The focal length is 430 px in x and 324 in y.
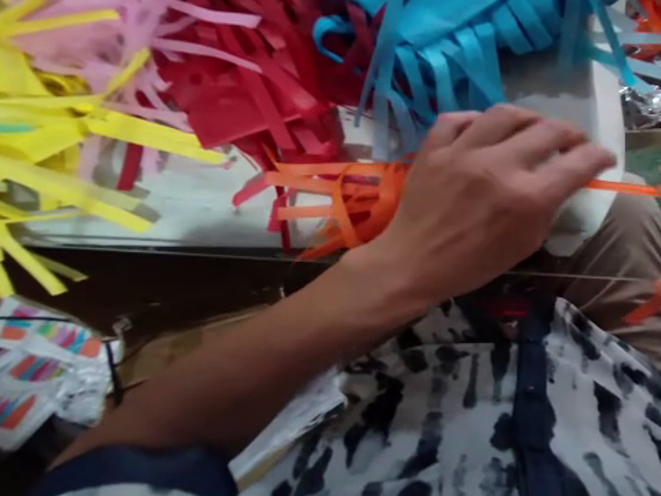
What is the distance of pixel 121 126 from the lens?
34.2 cm

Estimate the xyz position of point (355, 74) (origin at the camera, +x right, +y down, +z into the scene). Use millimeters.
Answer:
(12, -137, 252)

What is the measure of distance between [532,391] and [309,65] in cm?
39.5

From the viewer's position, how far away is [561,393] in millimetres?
384

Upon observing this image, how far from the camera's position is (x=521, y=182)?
17.8 centimetres

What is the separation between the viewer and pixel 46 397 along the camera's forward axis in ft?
3.558

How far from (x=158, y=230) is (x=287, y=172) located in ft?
0.386

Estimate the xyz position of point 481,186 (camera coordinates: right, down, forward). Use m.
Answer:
(0.067, -0.036, 0.186)

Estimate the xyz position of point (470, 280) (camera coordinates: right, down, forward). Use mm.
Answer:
(69, 23, 214)

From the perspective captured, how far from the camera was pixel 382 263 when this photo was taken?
22.9 cm

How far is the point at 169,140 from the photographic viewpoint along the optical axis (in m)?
0.330

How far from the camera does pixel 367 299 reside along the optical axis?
0.752 ft

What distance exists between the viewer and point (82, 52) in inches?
13.23

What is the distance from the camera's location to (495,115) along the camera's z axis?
0.193 meters

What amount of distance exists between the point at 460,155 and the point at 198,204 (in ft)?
0.669

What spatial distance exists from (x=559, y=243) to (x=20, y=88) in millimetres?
425
